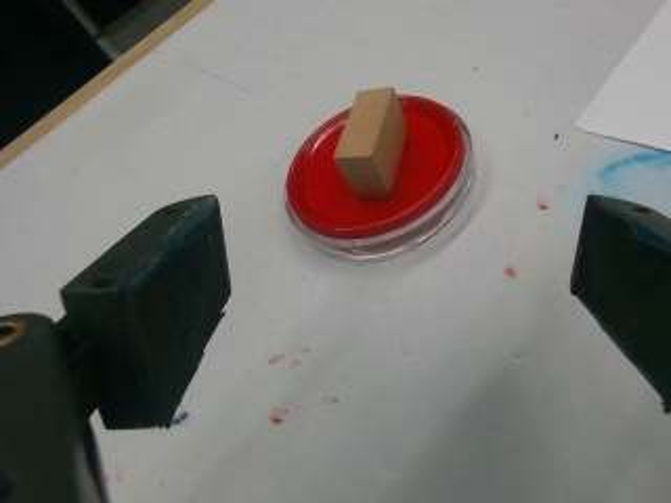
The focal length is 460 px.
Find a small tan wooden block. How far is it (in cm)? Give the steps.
Pixel: (370, 149)
Endpoints: (357, 195), (384, 89)
Span in pixels = sqrt((384 - 357)^2 + (195 - 89)^2) = 109 px
Actual span ≈ 4.0 cm
Depth = focal length * actual span / span in pixels = 460 * 4.0 / 109 = 16.9 cm
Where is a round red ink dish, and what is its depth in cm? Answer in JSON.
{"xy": [359, 229], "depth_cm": 16.8}
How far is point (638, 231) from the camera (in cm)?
8.4
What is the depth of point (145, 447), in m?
0.16
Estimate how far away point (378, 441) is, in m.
0.14
